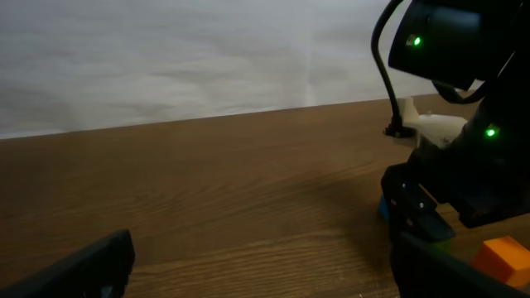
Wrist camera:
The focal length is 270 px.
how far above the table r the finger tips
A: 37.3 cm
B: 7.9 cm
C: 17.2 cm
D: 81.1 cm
C
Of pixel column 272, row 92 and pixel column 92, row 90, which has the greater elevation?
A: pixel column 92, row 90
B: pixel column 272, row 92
A
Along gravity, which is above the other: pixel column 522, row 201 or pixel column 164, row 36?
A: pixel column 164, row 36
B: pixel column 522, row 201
A
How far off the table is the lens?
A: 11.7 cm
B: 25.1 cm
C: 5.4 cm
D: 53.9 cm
B
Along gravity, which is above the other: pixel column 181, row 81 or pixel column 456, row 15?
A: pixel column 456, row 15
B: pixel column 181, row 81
A
